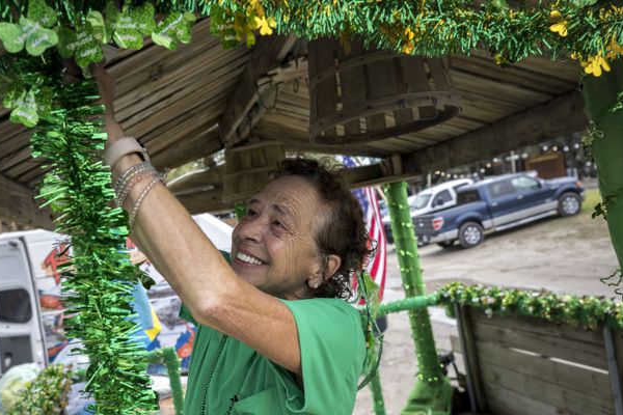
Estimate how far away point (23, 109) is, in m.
1.028
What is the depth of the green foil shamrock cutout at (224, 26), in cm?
115.0
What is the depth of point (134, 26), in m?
1.038
